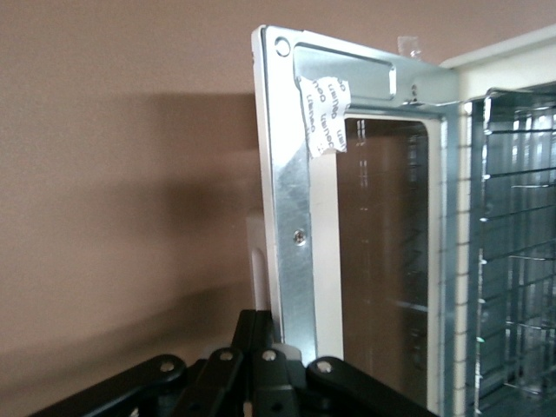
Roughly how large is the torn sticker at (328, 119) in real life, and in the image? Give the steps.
True size ≈ 3.0 cm
Edge pixels: (323, 78), (333, 149)
Apparent size = √((333 - 323)² + (149 - 78)²) = 72 px
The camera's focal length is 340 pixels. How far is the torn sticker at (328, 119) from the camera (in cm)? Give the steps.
Depth = focal length × true size / apparent size = 340 × 3.0 / 72 = 14.2 cm
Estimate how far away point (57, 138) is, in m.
0.158
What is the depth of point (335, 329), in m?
0.164
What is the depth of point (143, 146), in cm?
17.6
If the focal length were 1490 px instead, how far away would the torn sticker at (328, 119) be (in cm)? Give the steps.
Depth = focal length × true size / apparent size = 1490 × 3.0 / 72 = 62.1 cm
